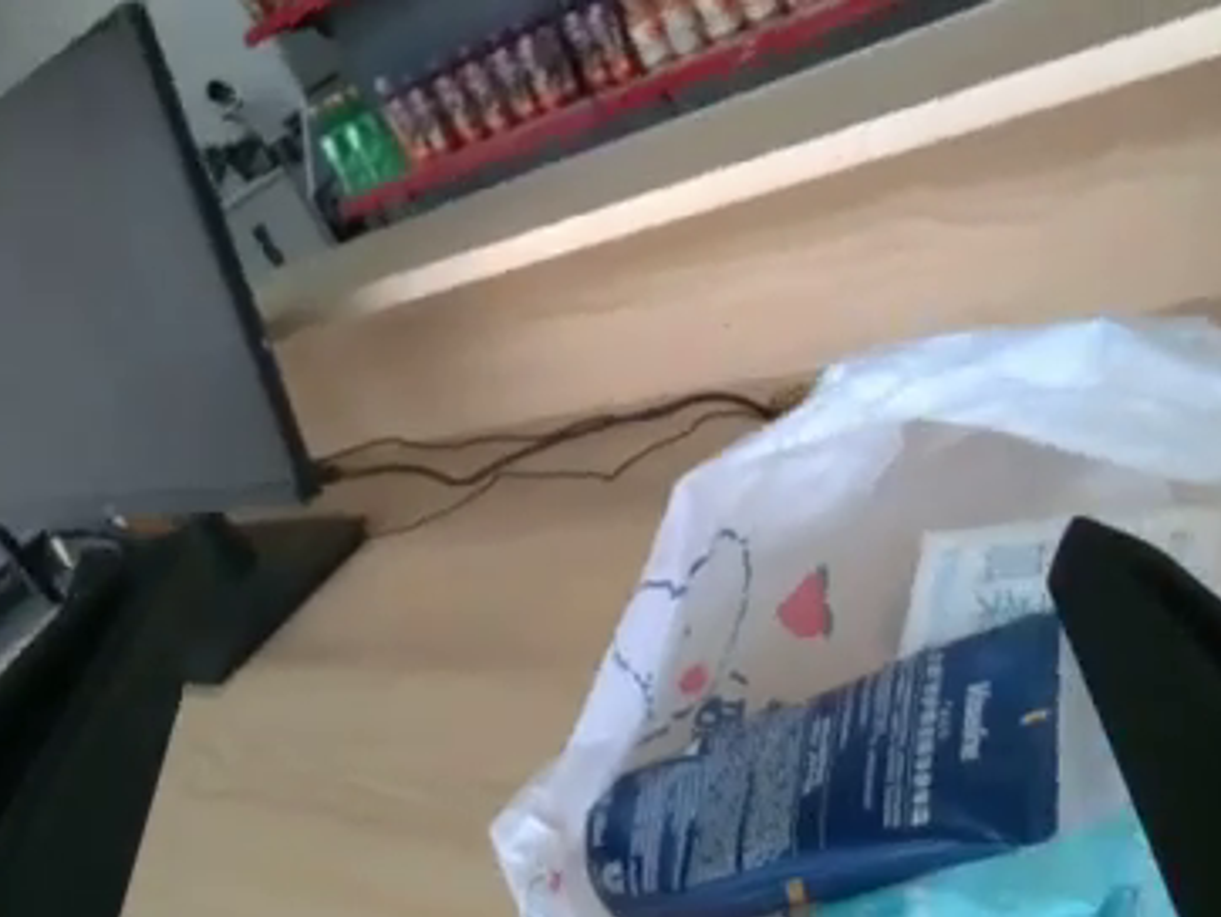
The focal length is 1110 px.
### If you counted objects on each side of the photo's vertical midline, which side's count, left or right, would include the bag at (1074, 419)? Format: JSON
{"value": "right"}

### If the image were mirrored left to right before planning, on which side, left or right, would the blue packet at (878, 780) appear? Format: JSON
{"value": "left"}

